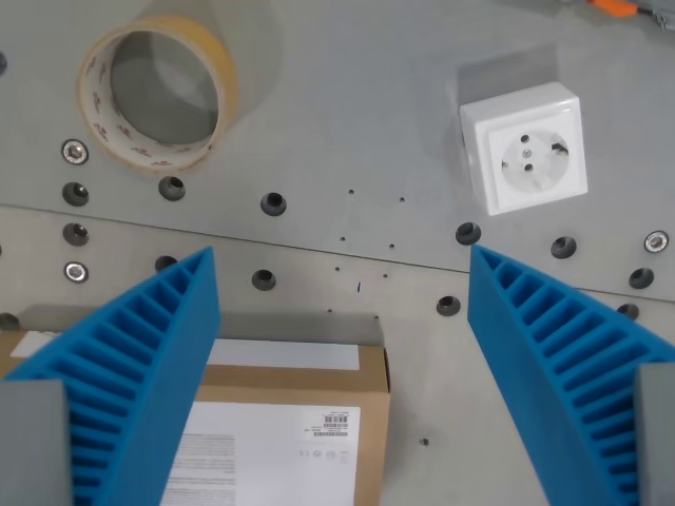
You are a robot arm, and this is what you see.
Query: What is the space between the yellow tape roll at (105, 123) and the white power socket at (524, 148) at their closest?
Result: 14 cm.
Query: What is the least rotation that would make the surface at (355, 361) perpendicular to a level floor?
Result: 1°.
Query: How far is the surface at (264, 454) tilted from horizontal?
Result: 1°.
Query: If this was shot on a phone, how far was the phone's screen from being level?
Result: 25°.
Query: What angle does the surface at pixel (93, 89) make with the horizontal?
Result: 89°.
